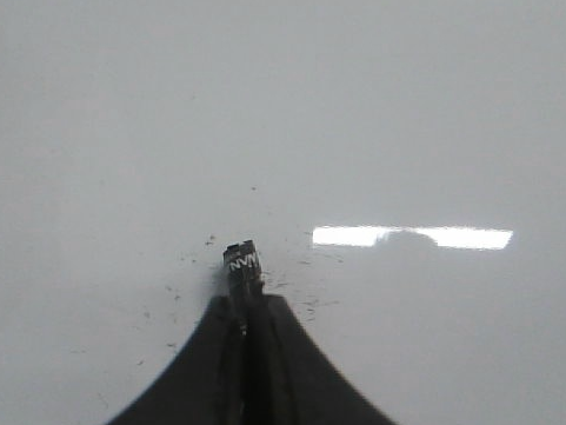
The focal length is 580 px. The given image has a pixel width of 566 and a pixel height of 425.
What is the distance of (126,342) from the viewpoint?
13.56 inches

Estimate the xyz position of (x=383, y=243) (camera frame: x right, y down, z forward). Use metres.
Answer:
(0.060, 0.018, 0.353)

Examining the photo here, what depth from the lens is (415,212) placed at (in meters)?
0.355

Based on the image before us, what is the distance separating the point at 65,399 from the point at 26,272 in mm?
80

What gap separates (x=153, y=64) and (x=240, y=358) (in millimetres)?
284

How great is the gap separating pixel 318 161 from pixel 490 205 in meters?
0.106

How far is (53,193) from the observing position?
0.351 metres

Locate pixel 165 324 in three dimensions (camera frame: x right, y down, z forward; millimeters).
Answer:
(-71, 67, 346)

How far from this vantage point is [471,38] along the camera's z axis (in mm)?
361

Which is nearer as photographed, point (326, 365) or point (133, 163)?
point (326, 365)

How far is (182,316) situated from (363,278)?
11.1 cm

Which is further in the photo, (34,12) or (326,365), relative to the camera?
(34,12)

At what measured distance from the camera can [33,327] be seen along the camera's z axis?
13.53 inches

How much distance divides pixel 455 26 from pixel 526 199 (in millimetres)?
113

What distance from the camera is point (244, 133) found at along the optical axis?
0.356m

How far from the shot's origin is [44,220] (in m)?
0.349

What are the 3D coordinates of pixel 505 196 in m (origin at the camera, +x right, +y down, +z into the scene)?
(0.133, -0.010, 0.357)

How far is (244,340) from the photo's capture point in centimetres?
11.4

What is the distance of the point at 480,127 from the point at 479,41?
5.3cm

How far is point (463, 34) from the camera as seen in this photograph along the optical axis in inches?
14.22
